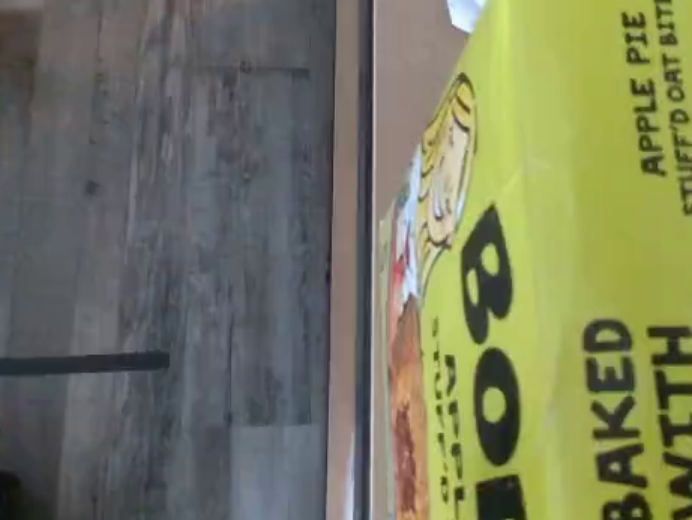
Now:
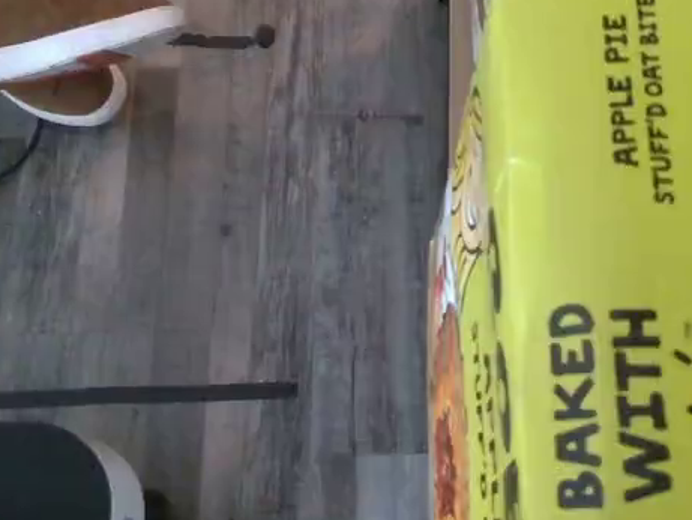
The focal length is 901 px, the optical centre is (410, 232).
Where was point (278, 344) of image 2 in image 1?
[149, 312]
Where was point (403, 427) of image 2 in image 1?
[282, 398]
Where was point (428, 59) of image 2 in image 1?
[316, 9]
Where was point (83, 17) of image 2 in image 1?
out of view
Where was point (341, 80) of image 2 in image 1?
[222, 29]
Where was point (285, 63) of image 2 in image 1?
[160, 9]
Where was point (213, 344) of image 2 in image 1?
[77, 312]
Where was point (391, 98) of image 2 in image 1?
[275, 49]
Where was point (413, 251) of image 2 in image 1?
[297, 213]
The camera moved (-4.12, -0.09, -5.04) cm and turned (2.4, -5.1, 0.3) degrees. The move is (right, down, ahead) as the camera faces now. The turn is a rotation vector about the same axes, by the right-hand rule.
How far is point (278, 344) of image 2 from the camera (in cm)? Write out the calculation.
Match in image 1: (149, 312)
Lens distortion: small
With the camera's turn undone = (149, 312) rotated by (-2.4, 5.1, -0.3) degrees = (234, 349)
Shift in x = 234 - 278 = -44 px
Pixels from centre = 234 - 410 = -176 px
Depth = (focal length * move right - pixels from centre * move ahead) / shift = (901 * (-4.12) - (-176) * (-5.04)) / (-44) = (-3712.12 - 887.04) / (-44) = -4599.16 / (-44) = 104.5 cm
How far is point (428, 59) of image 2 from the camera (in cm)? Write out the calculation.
Match in image 1: (316, 9)
Lens distortion: small
With the camera's turn undone = (316, 9) rotated by (-2.4, 5.1, -0.3) degrees = (396, 50)
Shift in x = 396 - 428 = -32 px
Pixels from centre = 396 - 410 = -14 px
Depth = (focal length * move right - pixels from centre * move ahead) / shift = (901 * (-4.12) - (-14) * (-5.04)) / (-32) = (-3712.12 - 70.56) / (-32) = -3782.68 / (-32) = 118.2 cm
